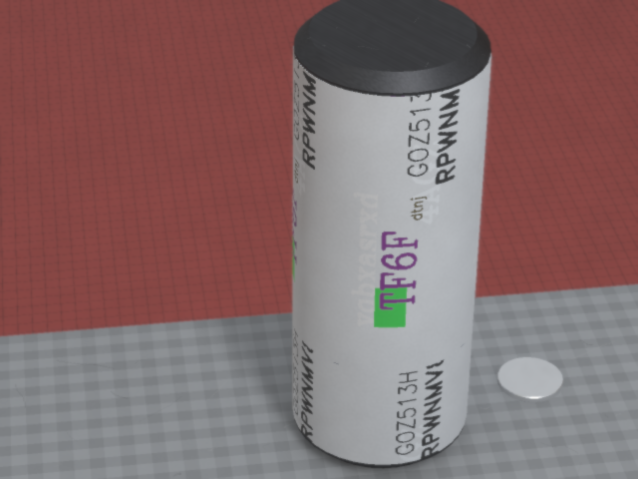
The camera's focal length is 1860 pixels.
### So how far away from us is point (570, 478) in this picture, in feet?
1.8 feet.

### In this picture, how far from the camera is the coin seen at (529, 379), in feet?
1.9 feet.

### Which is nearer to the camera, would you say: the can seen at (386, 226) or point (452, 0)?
The can seen at (386, 226).

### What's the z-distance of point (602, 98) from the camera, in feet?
6.7 feet.

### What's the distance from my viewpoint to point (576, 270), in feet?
5.8 feet.

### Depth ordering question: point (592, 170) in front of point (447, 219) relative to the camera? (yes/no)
No.

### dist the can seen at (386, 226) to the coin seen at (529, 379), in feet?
0.4 feet.

